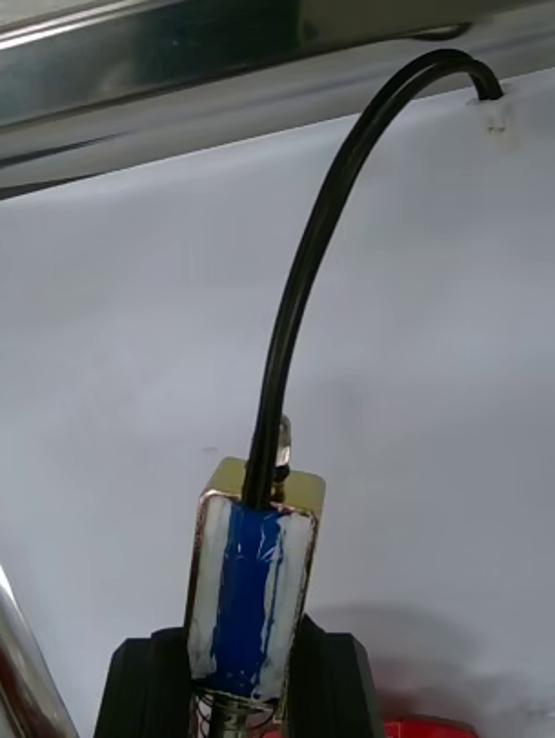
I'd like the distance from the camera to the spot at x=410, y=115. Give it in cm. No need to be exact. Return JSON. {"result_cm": 12}
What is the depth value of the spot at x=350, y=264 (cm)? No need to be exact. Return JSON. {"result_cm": 13}
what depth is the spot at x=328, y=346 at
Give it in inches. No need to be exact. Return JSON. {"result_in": 5}
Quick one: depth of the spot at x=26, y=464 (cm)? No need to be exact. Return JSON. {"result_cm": 14}
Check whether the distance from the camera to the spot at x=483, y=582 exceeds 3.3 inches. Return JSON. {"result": true}
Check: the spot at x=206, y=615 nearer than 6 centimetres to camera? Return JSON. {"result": false}
